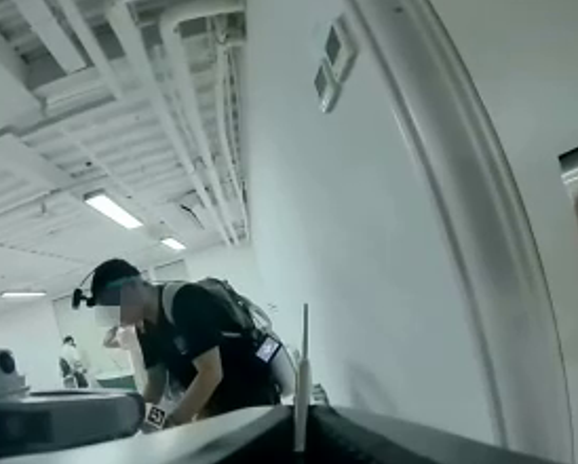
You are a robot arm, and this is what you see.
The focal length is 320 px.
Assess if pixel (x=136, y=243) is at a larger distance from the camera than pixel (x=207, y=180). Yes.
Tell me the distance between the camera and pixel (x=439, y=275). Reply in plain English. Measured from the camera, pixel (x=439, y=275) is 44.6 centimeters away.
From where the camera sits, does pixel (x=517, y=399) lie nearer than pixel (x=372, y=296)? Yes.
